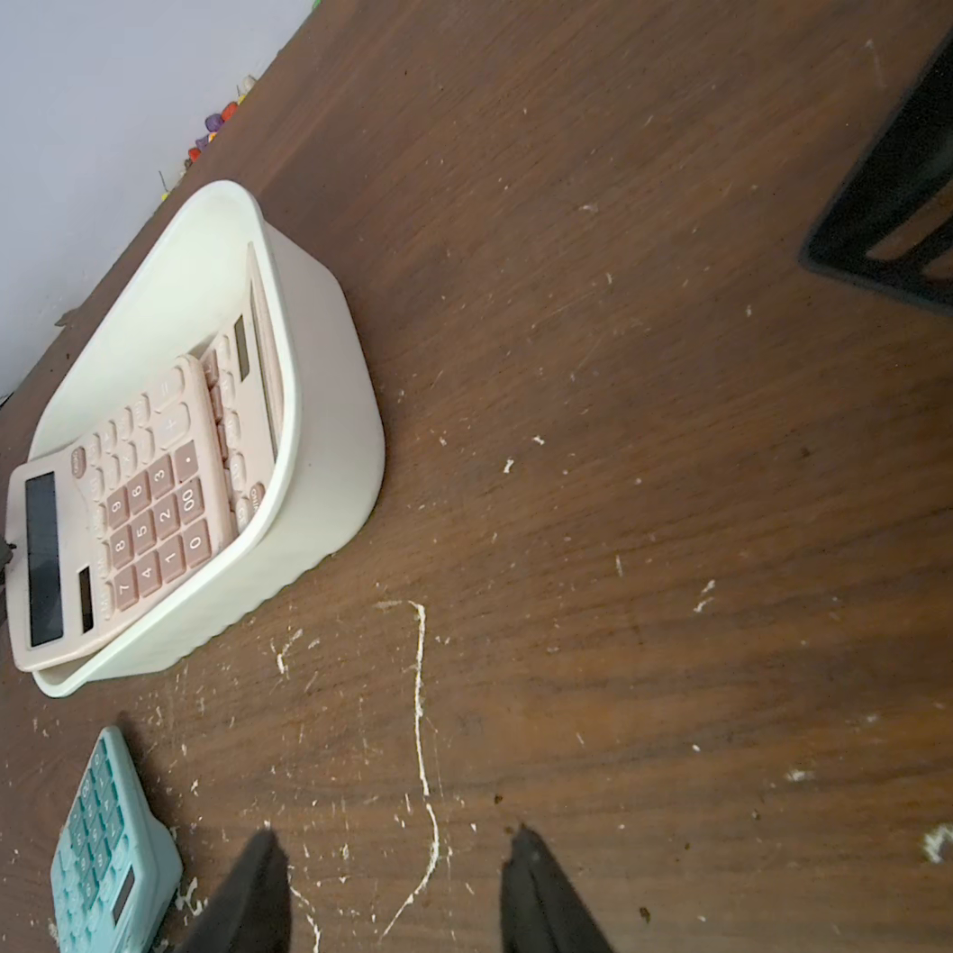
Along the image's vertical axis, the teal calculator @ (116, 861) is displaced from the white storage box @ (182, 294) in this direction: down.
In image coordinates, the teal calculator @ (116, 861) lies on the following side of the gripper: left.
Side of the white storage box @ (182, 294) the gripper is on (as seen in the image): right
